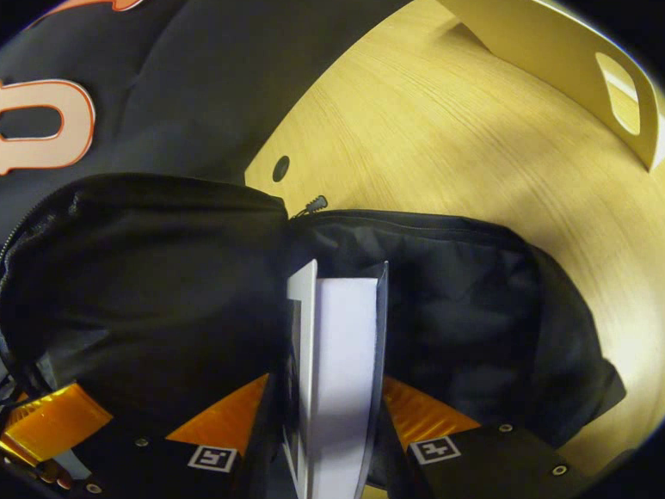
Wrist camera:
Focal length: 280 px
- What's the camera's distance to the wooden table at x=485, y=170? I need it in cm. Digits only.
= 20.4
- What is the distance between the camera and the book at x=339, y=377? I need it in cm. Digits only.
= 9.6
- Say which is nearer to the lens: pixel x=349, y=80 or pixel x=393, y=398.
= pixel x=393, y=398
